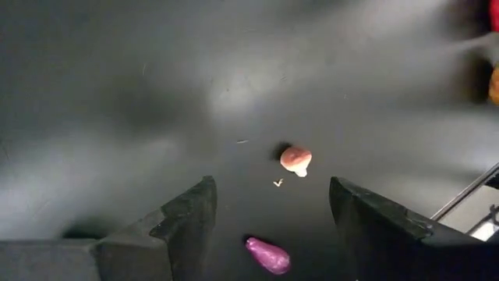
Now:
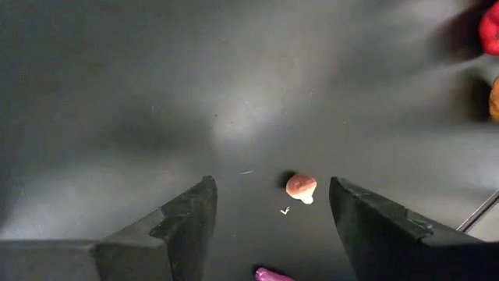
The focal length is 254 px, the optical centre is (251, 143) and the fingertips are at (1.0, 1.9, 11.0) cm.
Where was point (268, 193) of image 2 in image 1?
[262, 164]
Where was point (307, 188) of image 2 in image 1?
[302, 160]
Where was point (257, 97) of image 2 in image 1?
[256, 65]
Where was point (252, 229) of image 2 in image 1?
[244, 199]
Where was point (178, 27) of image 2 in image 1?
out of view
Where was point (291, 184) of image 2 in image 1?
[286, 156]
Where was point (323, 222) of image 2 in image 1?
[315, 196]
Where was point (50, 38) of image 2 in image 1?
out of view
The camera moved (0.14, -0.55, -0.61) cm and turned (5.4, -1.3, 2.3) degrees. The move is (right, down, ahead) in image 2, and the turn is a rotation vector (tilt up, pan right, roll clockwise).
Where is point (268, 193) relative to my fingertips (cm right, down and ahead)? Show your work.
Same point in image 1: (262, 164)
Lens distortion: small
Without the rotation = (262, 164) rotated by (-5.4, 1.3, -2.3) degrees = (269, 188)
Parallax in y = 188 - 193 = -5 px, too small to triangulate
Depth by eye ≈ 25.9 cm
Right of the camera = (x - centre x) * depth / focal length = (268 - 251) * 25.9 / 254 = 1.7 cm
Down from the camera = (y - centre y) * depth / focal length = (193 - 143) * 25.9 / 254 = 5.1 cm
From the fingertips = (right, down, depth) - fingertips = (1.7, 5.1, 25.9) - (1.0, 1.9, 11.0) = (0.7, 3.2, 14.9) cm
Would closing now pinch that exact spot? no
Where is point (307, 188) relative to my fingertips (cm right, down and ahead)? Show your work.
Same point in image 1: (302, 160)
Lens distortion: small
Without the rotation = (302, 160) rotated by (-5.4, 1.3, -2.3) degrees = (310, 182)
Parallax in y = 182 - 188 = -6 px, too small to triangulate
Depth by eye ≈ 24.8 cm
Right of the camera = (x - centre x) * depth / focal length = (307 - 251) * 24.8 / 254 = 5.5 cm
Down from the camera = (y - centre y) * depth / focal length = (188 - 143) * 24.8 / 254 = 4.4 cm
From the fingertips = (right, down, depth) - fingertips = (5.5, 4.4, 24.8) - (1.0, 1.9, 11.0) = (4.5, 2.5, 13.8) cm
Would closing now pinch that exact spot? no
